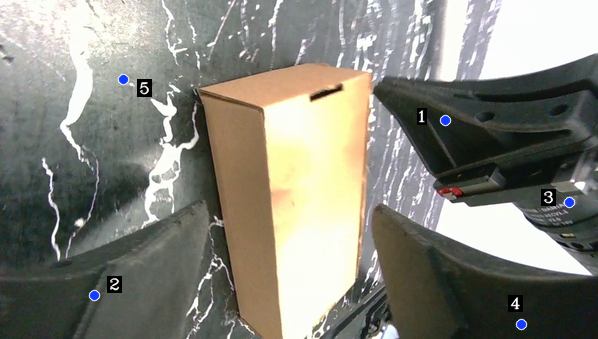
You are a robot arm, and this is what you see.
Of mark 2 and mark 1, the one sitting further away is mark 1.
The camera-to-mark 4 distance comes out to 2.2 inches.
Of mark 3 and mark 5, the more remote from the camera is mark 3.
